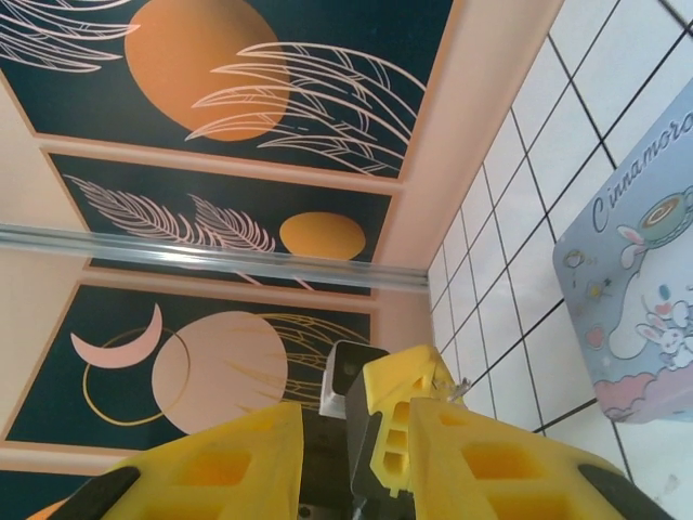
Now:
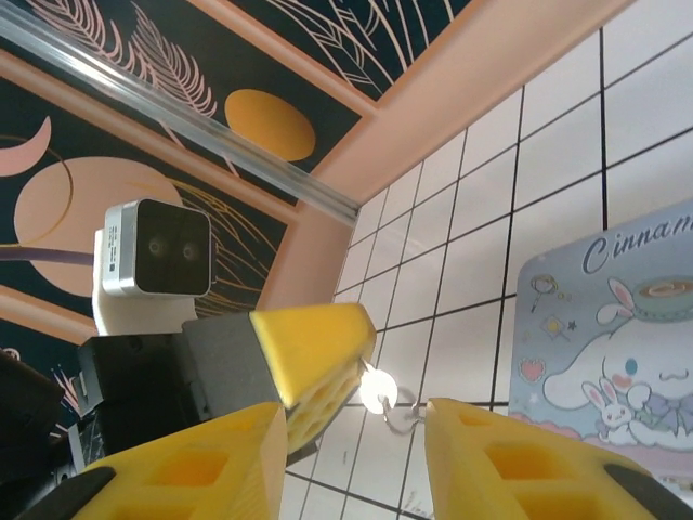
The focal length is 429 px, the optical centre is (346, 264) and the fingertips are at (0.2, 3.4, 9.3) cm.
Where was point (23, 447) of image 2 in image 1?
out of view
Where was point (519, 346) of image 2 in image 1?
[577, 321]
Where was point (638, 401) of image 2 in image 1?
[682, 319]
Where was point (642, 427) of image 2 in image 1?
out of view
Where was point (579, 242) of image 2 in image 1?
[584, 210]
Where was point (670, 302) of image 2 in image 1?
[667, 222]
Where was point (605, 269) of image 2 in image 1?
[611, 221]
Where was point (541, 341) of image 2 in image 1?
[591, 308]
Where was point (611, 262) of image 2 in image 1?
[612, 214]
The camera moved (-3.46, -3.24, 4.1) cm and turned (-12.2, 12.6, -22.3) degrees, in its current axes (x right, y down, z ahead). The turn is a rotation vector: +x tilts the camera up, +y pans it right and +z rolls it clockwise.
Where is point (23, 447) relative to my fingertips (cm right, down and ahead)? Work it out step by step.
Same point in image 1: out of view, so can't triangulate
Depth ~ 18.1 cm
Right of the camera ~ -13.8 cm
Down from the camera ~ 7.8 cm
From the fingertips = (right, down, depth) - fingertips = (-13.8, 7.8, 18.1) - (0.2, 3.4, 9.3) = (-14.0, 4.4, 8.8) cm
Would closing now pinch that exact spot? no
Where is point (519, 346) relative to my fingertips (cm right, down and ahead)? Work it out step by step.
Same point in image 1: (577, 321)
Lens distortion: small
With the camera's turn undone = (577, 321) rotated by (12.2, -12.6, 22.3) degrees = (447, 288)
Parallax in x = 447 - 519 = -72 px
Pixels from centre = 447 - 346 = 101 px
Depth = (focal length * move right - pixels from centre * move ahead) / parallax = (429 * (-3.46) - 101 * 4.1) / (-72) = (-1484.34 - 414.1) / (-72) = -1898.44 / (-72) = 26.4 cm
Right of the camera = (x - centre x) * depth / focal length = (519 - 346) * 26.4 / 429 = 10.6 cm
Down from the camera = (y - centre y) * depth / focal length = (346 - 264) * 26.4 / 429 = 5.0 cm
From the fingertips = (right, down, depth) - fingertips = (10.6, 5.0, 26.4) - (0.2, 3.4, 9.3) = (10.4, 1.6, 17.1) cm
Would closing now pinch that exact spot? no
